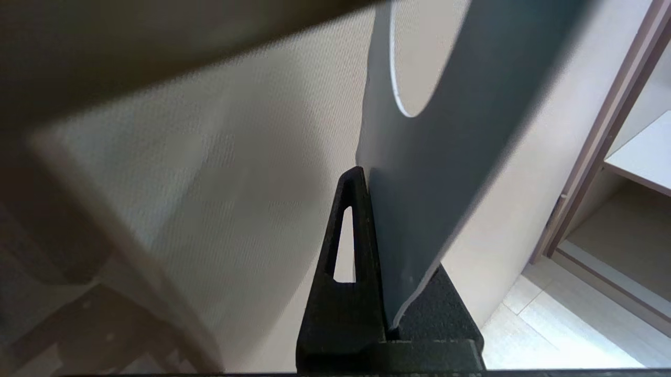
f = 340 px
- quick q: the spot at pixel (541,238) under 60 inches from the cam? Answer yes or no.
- yes
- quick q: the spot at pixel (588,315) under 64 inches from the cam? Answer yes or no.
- yes
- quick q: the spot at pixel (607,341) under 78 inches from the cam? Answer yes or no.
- yes
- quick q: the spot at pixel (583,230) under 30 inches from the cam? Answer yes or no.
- no
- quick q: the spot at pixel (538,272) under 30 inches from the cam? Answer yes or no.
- no
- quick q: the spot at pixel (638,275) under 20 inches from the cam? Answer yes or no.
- no
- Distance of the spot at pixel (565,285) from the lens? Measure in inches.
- approx. 40.6 inches
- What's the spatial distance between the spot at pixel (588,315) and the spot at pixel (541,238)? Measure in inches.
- approx. 9.7 inches
